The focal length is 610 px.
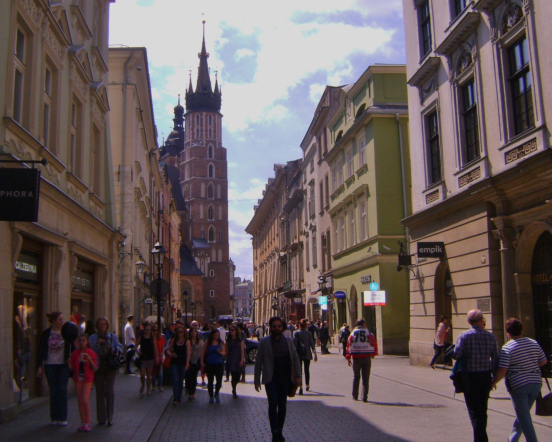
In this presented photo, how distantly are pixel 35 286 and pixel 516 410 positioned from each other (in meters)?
8.81

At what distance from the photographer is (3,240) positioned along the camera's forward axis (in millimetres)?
9315

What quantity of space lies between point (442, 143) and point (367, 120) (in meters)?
9.57

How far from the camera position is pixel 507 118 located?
49.6 feet

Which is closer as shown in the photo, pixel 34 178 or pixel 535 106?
pixel 34 178

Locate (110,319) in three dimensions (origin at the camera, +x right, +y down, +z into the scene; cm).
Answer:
(-499, 296, 1827)

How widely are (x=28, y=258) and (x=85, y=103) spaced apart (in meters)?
6.00

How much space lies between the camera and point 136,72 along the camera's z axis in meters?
28.5

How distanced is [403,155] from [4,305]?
2157 cm

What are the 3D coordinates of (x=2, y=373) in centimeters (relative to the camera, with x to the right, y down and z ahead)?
(-402, 224, 893)

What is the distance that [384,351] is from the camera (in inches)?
1052

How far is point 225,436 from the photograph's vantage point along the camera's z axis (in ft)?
28.3

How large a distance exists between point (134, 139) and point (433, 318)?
16420 mm

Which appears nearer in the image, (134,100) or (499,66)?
(499,66)

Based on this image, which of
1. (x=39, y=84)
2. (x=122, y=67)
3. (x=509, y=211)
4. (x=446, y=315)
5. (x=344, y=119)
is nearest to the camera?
(x=39, y=84)

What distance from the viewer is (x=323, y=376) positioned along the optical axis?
18.4 m

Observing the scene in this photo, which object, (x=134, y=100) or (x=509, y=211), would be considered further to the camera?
(x=134, y=100)

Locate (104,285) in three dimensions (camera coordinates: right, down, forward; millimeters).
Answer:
(-4978, 1869, 17601)

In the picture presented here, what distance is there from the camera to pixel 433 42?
64.6ft

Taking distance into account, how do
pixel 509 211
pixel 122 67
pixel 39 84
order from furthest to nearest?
pixel 122 67 → pixel 509 211 → pixel 39 84

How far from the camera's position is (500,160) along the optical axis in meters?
15.5

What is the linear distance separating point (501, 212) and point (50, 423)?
1154cm

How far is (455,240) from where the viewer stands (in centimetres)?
1799
